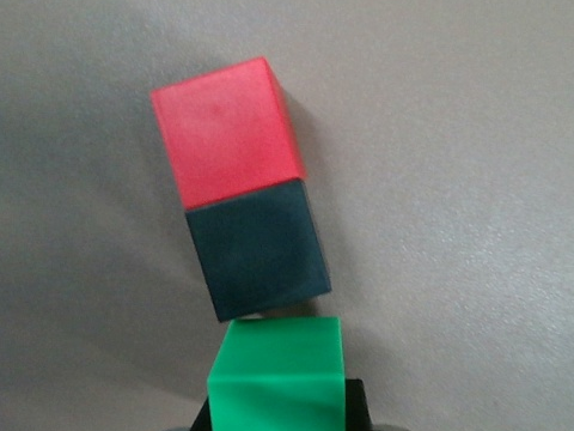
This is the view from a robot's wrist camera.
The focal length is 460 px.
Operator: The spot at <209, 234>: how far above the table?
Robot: ~3.3 cm
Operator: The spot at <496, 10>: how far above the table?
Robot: ~0.0 cm
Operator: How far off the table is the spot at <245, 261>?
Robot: ~3.3 cm
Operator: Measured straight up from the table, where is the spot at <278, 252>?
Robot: ~3.3 cm
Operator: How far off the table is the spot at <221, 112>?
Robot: ~3.3 cm
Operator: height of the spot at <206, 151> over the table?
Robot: ~3.3 cm
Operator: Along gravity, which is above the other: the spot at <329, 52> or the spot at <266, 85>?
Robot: the spot at <266, 85>
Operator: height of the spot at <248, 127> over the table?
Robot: ~3.3 cm
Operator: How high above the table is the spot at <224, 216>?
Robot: ~3.3 cm
